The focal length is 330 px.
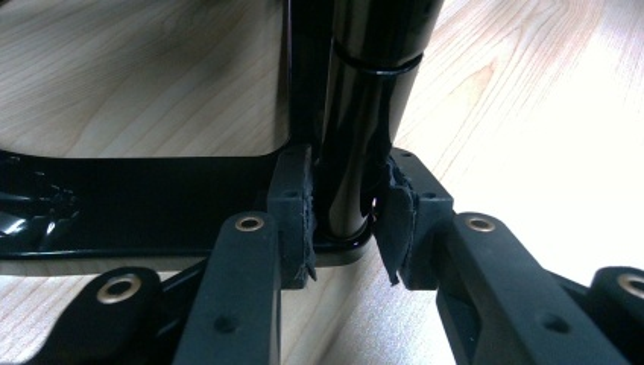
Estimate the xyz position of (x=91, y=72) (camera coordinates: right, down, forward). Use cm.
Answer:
(-11.4, -5.5, 16.2)

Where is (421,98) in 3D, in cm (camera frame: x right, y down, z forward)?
(4.9, -4.2, 16.3)

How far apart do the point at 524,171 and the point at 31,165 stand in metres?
0.194

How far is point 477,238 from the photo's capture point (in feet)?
0.227

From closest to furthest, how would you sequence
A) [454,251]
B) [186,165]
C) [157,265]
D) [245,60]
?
[454,251] → [157,265] → [186,165] → [245,60]

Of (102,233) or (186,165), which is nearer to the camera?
(102,233)

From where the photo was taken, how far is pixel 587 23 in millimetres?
210

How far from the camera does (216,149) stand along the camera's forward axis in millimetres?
139

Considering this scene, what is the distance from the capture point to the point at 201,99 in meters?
0.155

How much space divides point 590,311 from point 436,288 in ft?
0.103

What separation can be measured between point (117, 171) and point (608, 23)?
0.292 meters

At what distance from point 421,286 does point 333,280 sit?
35 millimetres

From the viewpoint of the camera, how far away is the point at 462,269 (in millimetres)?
67

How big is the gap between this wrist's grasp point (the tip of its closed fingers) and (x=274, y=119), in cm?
5.9

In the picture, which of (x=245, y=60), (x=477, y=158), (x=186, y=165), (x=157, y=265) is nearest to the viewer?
(x=157, y=265)

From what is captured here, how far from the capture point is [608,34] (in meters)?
0.205

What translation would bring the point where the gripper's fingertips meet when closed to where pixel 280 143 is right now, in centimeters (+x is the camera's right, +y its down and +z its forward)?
(-2.8, -1.9, 3.2)

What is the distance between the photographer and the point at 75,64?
0.164m

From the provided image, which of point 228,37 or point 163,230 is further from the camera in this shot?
point 228,37

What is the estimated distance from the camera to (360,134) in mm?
74

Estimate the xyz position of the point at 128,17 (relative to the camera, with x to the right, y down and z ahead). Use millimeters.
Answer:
(-112, -95, 189)

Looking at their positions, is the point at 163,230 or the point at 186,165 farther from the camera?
the point at 186,165

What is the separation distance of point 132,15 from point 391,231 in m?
0.197

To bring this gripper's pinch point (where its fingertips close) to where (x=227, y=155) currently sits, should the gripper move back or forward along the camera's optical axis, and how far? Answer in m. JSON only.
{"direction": "forward", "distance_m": 0.026}

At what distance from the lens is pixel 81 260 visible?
9.5 centimetres

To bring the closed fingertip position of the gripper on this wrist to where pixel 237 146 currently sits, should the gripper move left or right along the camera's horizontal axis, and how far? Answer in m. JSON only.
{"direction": "left", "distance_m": 0.046}
